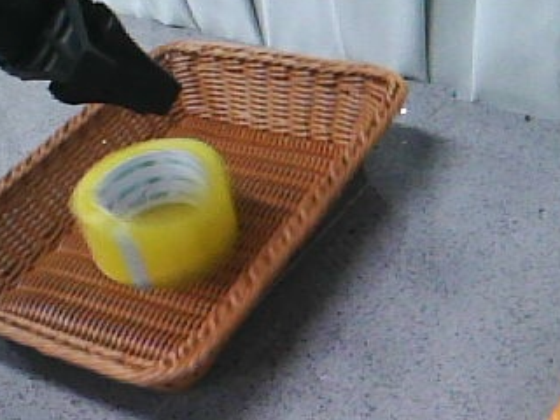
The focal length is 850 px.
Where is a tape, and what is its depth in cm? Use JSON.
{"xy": [153, 203], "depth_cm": 60.7}
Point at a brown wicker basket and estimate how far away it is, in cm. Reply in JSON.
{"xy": [293, 121], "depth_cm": 71.3}
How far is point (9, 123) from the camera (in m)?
0.827
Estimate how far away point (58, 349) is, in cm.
51.2
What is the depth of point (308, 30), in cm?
80.6
